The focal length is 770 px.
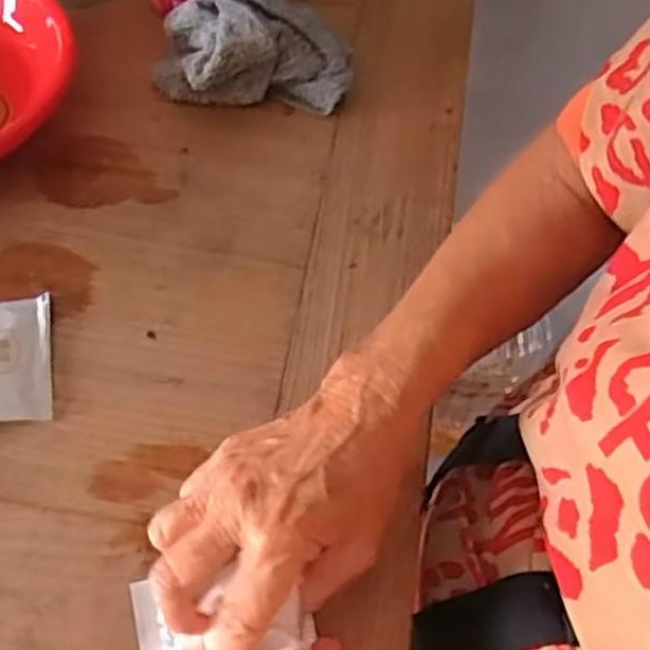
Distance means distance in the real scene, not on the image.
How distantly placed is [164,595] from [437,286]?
17.9 centimetres

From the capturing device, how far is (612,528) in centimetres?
29.0

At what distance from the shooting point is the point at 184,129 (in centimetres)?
51.2

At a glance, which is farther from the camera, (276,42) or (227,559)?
(276,42)

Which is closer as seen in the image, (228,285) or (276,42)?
(228,285)

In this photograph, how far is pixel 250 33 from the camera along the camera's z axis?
503 mm

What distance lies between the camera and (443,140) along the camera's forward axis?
1.702ft

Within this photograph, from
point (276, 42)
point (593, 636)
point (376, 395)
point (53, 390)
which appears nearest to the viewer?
point (593, 636)

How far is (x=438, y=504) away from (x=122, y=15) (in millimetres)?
409

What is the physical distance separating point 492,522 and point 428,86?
12.13 inches

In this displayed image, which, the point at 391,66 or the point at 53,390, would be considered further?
the point at 391,66

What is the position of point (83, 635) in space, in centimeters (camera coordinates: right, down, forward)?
(-11.3, 14.5, 34.9)

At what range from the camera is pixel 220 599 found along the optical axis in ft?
1.038

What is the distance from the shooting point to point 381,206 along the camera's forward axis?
48.4cm

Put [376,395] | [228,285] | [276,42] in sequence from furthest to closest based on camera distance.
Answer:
1. [276,42]
2. [228,285]
3. [376,395]

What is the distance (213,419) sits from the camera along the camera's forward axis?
16.07 inches

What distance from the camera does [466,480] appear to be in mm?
420

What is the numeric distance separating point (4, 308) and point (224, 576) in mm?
214

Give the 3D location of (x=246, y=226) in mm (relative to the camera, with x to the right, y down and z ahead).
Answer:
(-50, -61, 473)

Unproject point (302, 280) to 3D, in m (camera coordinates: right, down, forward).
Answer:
(-0.015, -0.026, 0.456)

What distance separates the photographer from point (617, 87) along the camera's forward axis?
13.99 inches

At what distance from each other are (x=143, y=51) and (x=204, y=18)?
5.8 cm

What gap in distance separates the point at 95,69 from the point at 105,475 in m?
0.298
